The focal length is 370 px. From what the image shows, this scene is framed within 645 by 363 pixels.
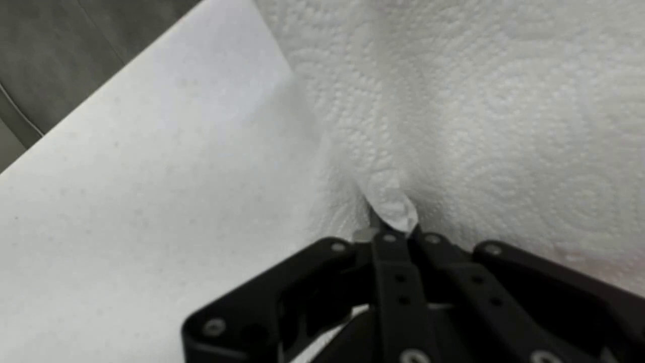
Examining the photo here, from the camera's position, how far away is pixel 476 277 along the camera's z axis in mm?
99

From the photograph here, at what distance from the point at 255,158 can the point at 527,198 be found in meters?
0.118

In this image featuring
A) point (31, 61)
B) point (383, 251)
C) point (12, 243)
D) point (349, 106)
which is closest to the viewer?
point (383, 251)

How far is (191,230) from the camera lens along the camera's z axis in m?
0.196

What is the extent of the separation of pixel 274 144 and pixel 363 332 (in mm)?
106

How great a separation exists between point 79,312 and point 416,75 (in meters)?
0.242

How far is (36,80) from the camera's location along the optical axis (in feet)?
3.925

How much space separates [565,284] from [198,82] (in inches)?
6.25

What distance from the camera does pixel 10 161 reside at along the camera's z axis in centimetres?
116.6

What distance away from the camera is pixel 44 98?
121.4 cm

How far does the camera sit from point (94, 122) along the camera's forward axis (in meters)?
0.184

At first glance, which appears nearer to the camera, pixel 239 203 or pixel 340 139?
pixel 340 139

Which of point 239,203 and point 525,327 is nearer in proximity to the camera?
point 525,327

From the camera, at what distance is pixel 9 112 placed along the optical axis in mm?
1229

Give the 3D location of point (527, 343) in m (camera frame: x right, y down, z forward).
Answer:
(0.040, 0.032, 0.074)

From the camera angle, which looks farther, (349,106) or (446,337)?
(349,106)

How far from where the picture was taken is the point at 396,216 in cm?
14.6

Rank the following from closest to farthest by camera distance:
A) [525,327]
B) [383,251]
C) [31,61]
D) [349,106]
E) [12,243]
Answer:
1. [525,327]
2. [383,251]
3. [349,106]
4. [12,243]
5. [31,61]

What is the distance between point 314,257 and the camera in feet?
0.374

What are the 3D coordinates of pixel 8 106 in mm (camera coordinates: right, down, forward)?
(-1049, -256, 1230)

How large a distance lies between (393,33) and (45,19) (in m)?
1.387

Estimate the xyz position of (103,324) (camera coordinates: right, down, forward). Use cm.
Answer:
(-13.9, 8.9, 23.2)

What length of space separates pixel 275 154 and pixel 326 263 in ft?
0.254
